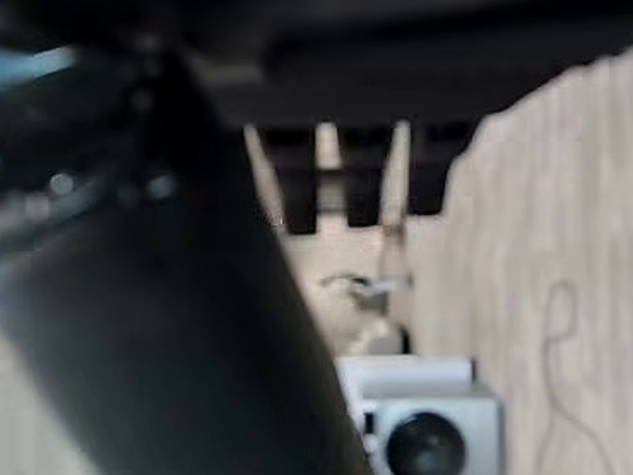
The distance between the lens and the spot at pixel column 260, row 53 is 65 mm.
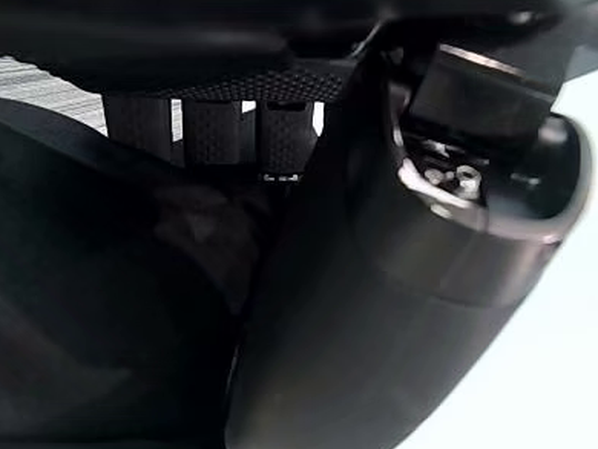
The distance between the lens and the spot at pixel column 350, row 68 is 83 mm.
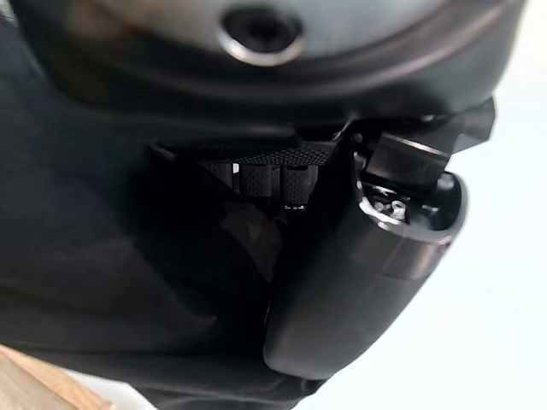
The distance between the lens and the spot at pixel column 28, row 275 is 94 mm.
